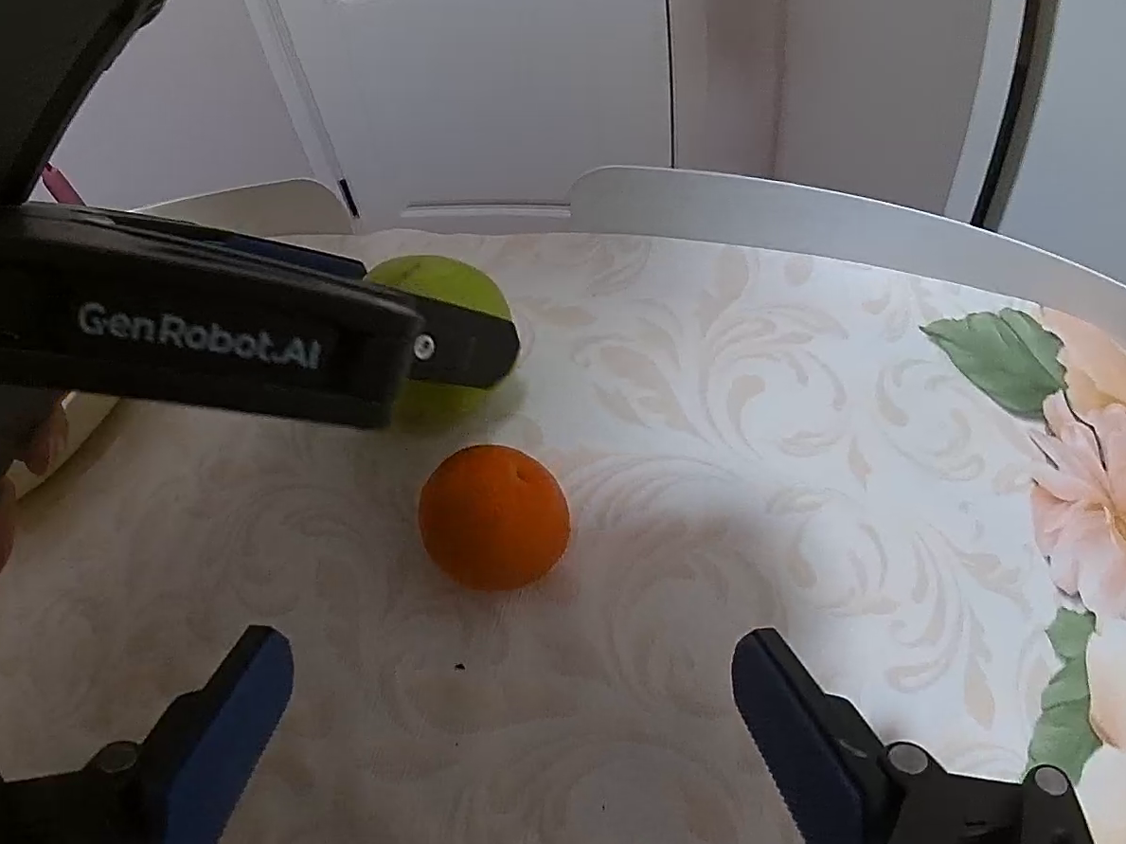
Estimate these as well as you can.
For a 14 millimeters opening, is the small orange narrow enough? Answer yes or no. no
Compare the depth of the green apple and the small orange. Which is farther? the green apple
